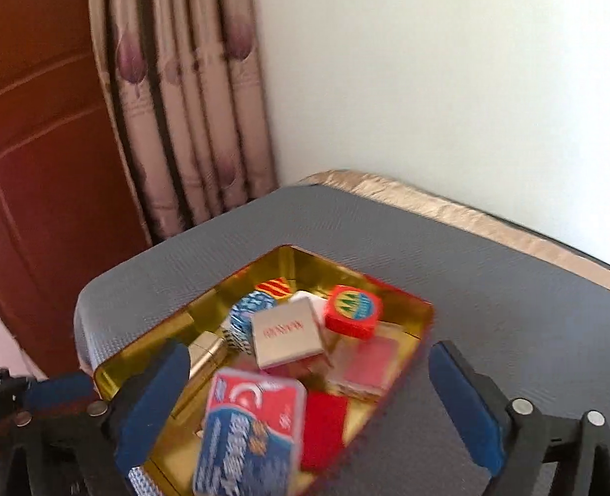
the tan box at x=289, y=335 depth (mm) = 198
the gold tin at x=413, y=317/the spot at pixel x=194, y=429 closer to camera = spot at pixel x=194, y=429
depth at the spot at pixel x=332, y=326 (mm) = 240
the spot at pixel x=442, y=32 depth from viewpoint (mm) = 388
